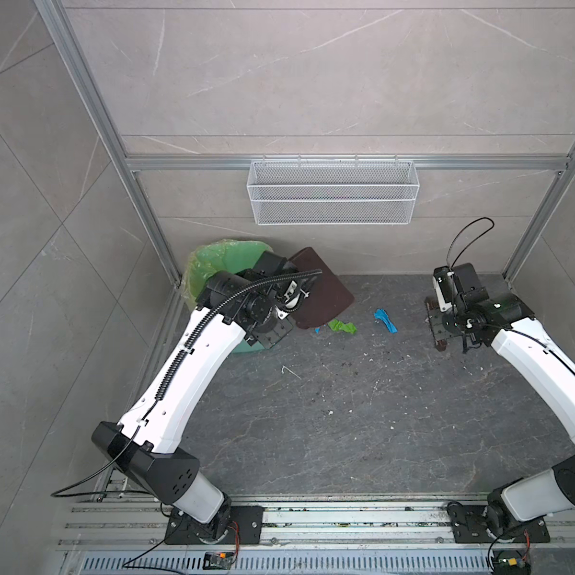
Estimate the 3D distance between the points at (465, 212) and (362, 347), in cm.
52.5
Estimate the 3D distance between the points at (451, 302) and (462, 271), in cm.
5.8
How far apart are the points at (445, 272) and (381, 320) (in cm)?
47.8
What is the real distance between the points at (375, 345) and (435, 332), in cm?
34.1
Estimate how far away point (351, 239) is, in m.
1.158
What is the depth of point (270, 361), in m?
1.018
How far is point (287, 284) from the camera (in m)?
0.566
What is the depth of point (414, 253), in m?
1.201
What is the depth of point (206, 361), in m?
0.440
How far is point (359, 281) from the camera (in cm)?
121.5
